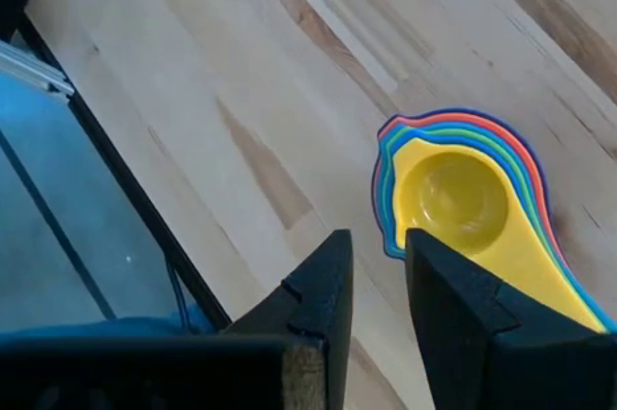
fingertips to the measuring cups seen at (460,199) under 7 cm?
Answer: no
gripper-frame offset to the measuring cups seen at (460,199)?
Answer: right by 4.5 cm / down by 2.5 cm / forward by 8.7 cm
